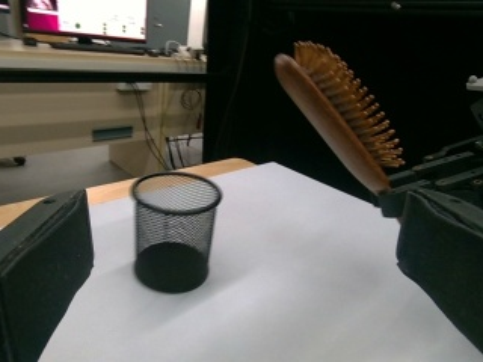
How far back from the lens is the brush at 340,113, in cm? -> Approx. 25.7 centimetres
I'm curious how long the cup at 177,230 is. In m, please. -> Approx. 0.127 metres
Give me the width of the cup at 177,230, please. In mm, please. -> Approx. 72 millimetres
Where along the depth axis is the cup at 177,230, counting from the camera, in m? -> Approx. 0.296 metres
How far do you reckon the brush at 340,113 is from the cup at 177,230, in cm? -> Approx. 16.9 centimetres
